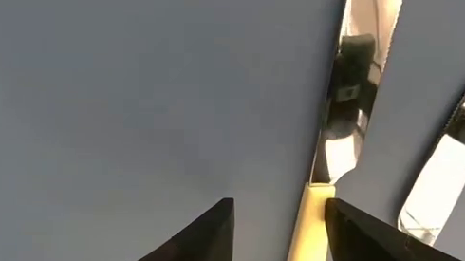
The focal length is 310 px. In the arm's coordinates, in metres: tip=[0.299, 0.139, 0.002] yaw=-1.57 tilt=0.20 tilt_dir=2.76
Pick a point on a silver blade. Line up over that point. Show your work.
Silver blade: at (355, 79)
Going straight down, the gripper lands at: (287, 213)
Error right in the picture ≈ 0.016 m
Error up in the picture ≈ 0.048 m
Picture right, in the arm's axes = (cos(yaw), sin(yaw)) = (cos(-1.57), sin(-1.57)) = (0.001, -1.000)
Picture up, in the arm's axes = (-sin(yaw), cos(yaw)) = (1.000, 0.001)
Move = error right · picture right + error up · picture up = 0.016 · (0.001, -1.000) + 0.048 · (1.000, 0.001) = (0.048, -0.016) m
New position = tip + move = (0.299, 0.139) + (0.048, -0.016) = (0.347, 0.123) m
Length of the move = √(0.048² + (-0.016)²) = 0.051 m
Lined up to begin with (within 0.02 m)? 0.051 ≥ 0.02, so no
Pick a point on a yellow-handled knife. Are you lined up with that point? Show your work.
Yellow-handled knife: at (303, 249)
Going straight down, the gripper lands at: (287, 213)
Error right in the picture ≈ 0.006 m
Error up in the picture ≈ -0.013 m
Picture right, in the arm's axes = (cos(yaw), sin(yaw)) = (cos(-1.57), sin(-1.57)) = (0.001, -1.000)
Picture up, in the arm's axes = (-sin(yaw), cos(yaw)) = (1.000, 0.001)
Move = error right · picture right + error up · picture up = 0.006 · (0.001, -1.000) + (-0.013) · (1.000, 0.001) = (-0.013, -0.006) m
New position = tip + move = (0.299, 0.139) + (-0.013, -0.006) = (0.286, 0.133) m
Length of the move = √((-0.013)² + (-0.006)²) = 0.014 m
Lined up (within 0.02 m)? 0.014 < 0.02, so yes
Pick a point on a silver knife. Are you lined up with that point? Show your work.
Silver knife: at (459, 145)
Going straight down, the gripper lands at: (287, 213)
Error right in the picture ≈ 0.050 m
Error up in the picture ≈ 0.028 m
Picture right, in the arm's axes = (cos(yaw), sin(yaw)) = (cos(-1.57), sin(-1.57)) = (0.001, -1.000)
Picture up, in the arm's axes = (-sin(yaw), cos(yaw)) = (1.000, 0.001)
Move = error right · picture right + error up · picture up = 0.050 · (0.001, -1.000) + 0.028 · (1.000, 0.001) = (0.028, -0.050) m
New position = tip + move = (0.299, 0.139) + (0.028, -0.050) = (0.327, 0.089) m
Length of the move = √(0.028² + (-0.050)²) = 0.057 m
Lined up (within 0.02 m)? 0.057 ≥ 0.02, so no
